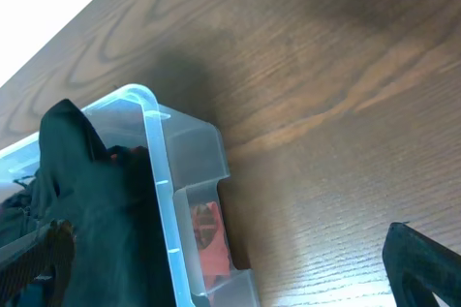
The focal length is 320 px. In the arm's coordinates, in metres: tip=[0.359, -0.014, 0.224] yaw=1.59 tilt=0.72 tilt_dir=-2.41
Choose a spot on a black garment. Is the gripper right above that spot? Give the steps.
Black garment: pixel (90, 189)
Going straight down, the gripper lands at: (351, 189)
Gap right in the picture ≈ -0.169 m
Gap up in the picture ≈ 0.003 m
Picture right, in the arm's axes = (cos(yaw), sin(yaw)) = (cos(1.59), sin(1.59)) = (-0.019, 1.000)
Picture up, in the arm's axes = (-sin(yaw), cos(yaw)) = (-1.000, -0.019)
Move = gap right * picture right + gap up * picture up = -0.169 * (-0.019, 1.000) + 0.003 * (-1.000, -0.019) = (0.000, -0.169) m
New position = tip + move = (0.359, -0.014) + (0.000, -0.169) = (0.359, -0.183) m
Length of the move = sqrt(0.000^2 + (-0.169)^2) = 0.169 m
Lined up (within 0.02 m)? 0.169 >= 0.02, so no
